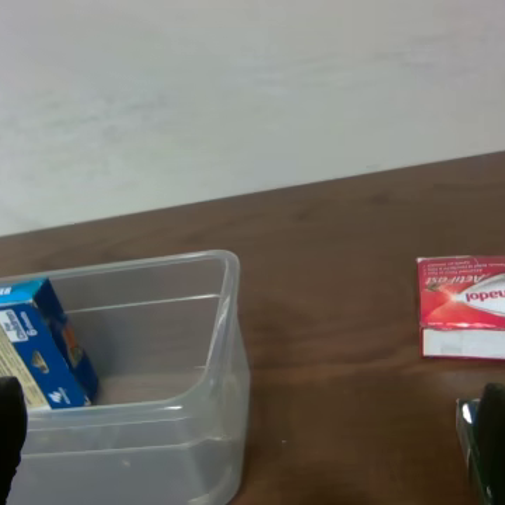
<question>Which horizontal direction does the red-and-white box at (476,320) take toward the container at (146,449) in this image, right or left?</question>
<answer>left</answer>
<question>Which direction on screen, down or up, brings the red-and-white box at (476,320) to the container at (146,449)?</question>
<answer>down</answer>
